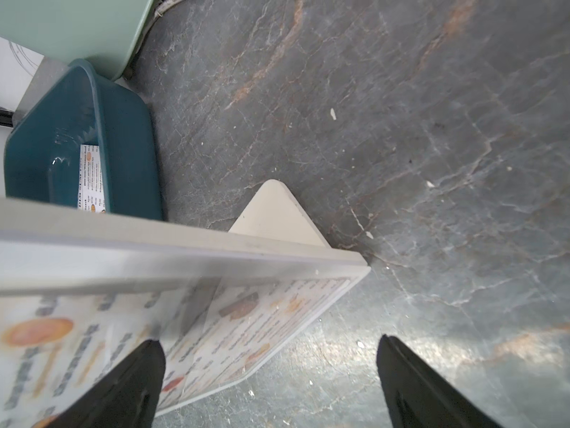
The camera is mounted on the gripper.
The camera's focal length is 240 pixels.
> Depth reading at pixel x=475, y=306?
15.2 cm
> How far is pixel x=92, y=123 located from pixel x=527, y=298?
49.3 cm
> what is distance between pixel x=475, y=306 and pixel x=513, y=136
9.4 cm
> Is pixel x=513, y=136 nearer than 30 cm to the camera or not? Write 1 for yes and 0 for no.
1
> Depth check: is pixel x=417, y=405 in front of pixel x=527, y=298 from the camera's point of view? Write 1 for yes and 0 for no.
1
